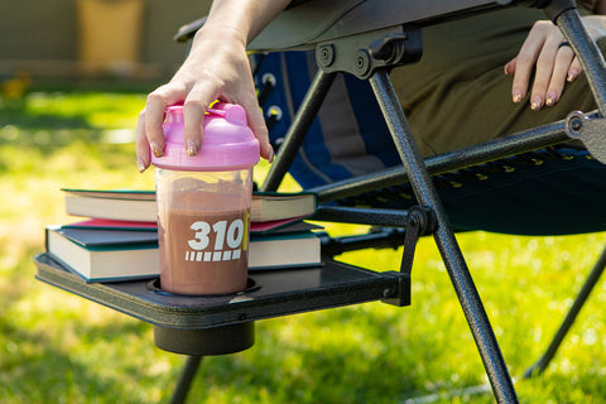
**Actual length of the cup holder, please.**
4.1 inches.

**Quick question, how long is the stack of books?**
10.6 inches.

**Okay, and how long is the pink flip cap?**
3.5 inches.

